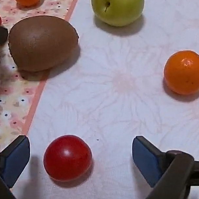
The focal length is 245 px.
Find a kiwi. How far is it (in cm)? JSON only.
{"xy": [43, 43], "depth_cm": 20.4}
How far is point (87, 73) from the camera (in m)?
0.222
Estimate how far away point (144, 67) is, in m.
0.221
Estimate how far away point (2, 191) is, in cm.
6.8
